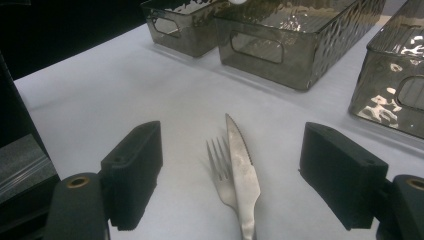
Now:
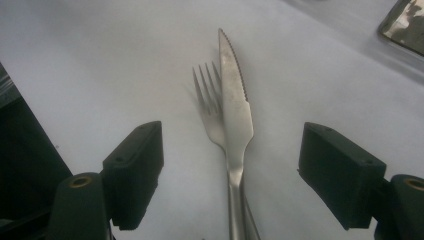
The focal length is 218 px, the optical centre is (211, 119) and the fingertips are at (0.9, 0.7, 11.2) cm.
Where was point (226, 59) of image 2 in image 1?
[232, 134]
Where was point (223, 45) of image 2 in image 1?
[230, 124]
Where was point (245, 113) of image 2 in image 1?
[251, 174]
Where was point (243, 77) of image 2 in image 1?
[247, 149]
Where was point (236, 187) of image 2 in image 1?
out of view
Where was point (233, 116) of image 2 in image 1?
[241, 177]
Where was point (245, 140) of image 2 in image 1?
[253, 197]
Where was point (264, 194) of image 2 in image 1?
out of view
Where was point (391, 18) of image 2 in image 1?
[355, 103]
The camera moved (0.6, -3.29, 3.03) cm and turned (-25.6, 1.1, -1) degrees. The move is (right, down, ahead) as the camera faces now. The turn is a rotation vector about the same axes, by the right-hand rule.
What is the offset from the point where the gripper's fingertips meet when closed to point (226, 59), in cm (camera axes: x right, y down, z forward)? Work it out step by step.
Match in image 1: (232, 134)
Lens distortion: small
With the camera's turn undone = (232, 134) rotated by (25.6, -1.1, 1) degrees = (230, 33)
Disparity in y = 33 - 59 = -26 px
Pixels from centre = 33 - 119 = -86 px
Depth = (focal length * move down - pixels from centre * move ahead) / disparity = (218 * (-3.29) - (-86) * 3.03) / (-26) = (-717.22 - (-260.58)) / (-26) = -456.64 / (-26) = 17.6 cm
Right of the camera = (x - centre x) * depth / focal length = (226 - 211) * 17.6 / 218 = 1.2 cm
Down from the camera = (y - centre y) * depth / focal length = (59 - 119) * 17.6 / 218 = -4.8 cm
From the fingertips = (right, down, depth) - fingertips = (1.2, -4.8, 17.6) - (0.9, 0.7, 11.2) = (0.3, -5.5, 6.4) cm
Between the fingers? no
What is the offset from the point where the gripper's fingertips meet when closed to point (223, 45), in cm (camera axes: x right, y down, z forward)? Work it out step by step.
Match in image 1: (230, 124)
Lens distortion: small
With the camera's turn undone = (230, 124) rotated by (25.6, -1.1, 1) degrees = (228, 21)
Disparity in y = 21 - 45 = -24 px
Pixels from centre = 21 - 119 = -98 px
Depth = (focal length * move down - pixels from centre * move ahead) / disparity = (218 * (-3.29) - (-98) * 3.03) / (-24) = (-717.22 - (-296.94)) / (-24) = -420.28 / (-24) = 17.5 cm
Right of the camera = (x - centre x) * depth / focal length = (223 - 211) * 17.5 / 218 = 1.0 cm
Down from the camera = (y - centre y) * depth / focal length = (45 - 119) * 17.5 / 218 = -5.9 cm
From the fingertips = (right, down, depth) - fingertips = (1.0, -5.9, 17.5) - (0.9, 0.7, 11.2) = (0.1, -6.6, 6.3) cm
Between the fingers? no
